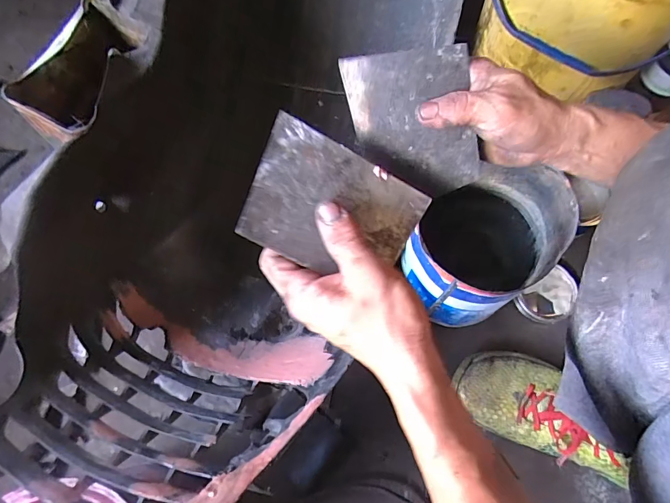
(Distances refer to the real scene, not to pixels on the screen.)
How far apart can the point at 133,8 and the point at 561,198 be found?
1.593 feet

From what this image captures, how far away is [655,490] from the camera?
0.326 metres

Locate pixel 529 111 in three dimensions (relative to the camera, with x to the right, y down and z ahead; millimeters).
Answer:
(133, -96, 276)

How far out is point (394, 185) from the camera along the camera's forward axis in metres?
0.293

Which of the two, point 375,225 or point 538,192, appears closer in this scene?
point 375,225

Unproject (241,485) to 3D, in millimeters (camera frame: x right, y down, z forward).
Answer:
(-65, 164, 287)

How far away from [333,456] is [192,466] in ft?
0.765

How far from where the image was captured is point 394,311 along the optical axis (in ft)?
0.783

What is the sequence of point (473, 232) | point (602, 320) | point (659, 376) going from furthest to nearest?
point (473, 232) → point (602, 320) → point (659, 376)

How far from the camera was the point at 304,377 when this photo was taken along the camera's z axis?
392mm

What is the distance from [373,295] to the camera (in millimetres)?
238

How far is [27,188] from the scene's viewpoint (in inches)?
14.36

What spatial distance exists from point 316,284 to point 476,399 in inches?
13.52

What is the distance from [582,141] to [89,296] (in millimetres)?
507

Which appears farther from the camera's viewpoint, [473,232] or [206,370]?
[473,232]

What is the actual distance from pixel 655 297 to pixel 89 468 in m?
0.412

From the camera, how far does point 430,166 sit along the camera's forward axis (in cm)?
31.8

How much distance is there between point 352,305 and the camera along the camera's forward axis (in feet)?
0.791

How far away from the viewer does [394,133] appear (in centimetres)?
30.5

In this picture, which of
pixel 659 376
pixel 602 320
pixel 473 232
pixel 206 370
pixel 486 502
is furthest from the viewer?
pixel 473 232

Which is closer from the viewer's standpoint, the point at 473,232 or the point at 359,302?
the point at 359,302

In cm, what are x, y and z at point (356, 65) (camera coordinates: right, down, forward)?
(1.5, -12.8, 27.9)

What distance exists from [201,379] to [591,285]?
37.7cm
